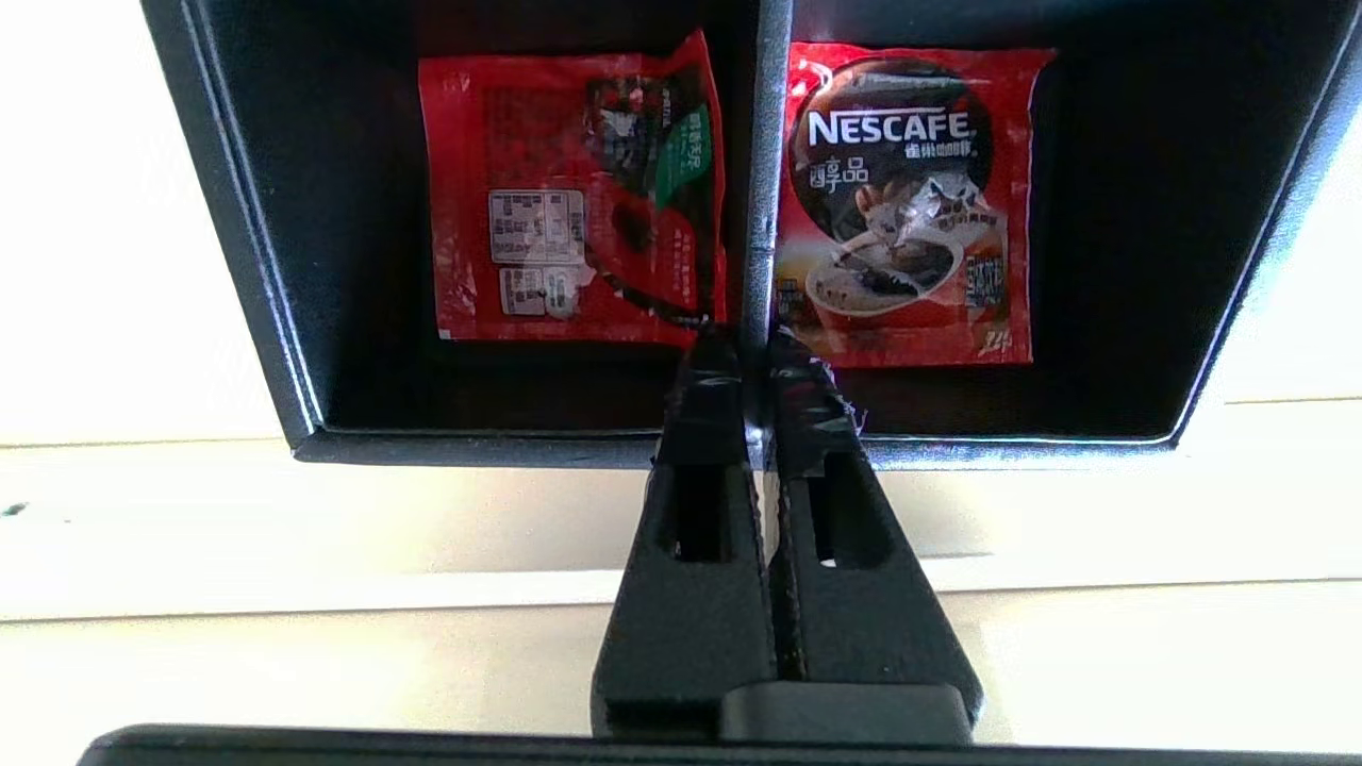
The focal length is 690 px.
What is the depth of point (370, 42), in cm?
15.1
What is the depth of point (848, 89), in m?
0.164
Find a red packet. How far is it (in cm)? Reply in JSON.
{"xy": [906, 184], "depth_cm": 16.9}
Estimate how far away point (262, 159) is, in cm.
12.5
